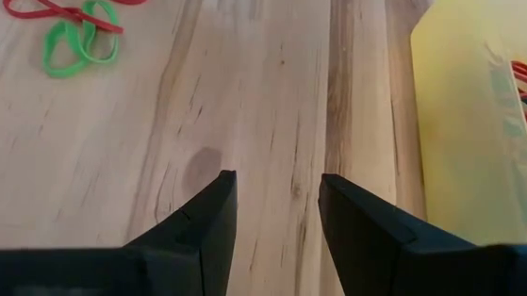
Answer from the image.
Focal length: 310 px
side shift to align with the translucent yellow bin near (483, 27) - Right: 105 millimetres
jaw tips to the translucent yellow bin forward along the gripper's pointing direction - 66 millimetres
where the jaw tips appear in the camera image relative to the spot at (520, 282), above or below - Above
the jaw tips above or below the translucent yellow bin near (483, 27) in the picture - Below
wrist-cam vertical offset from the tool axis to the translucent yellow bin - Up: 50 millimetres
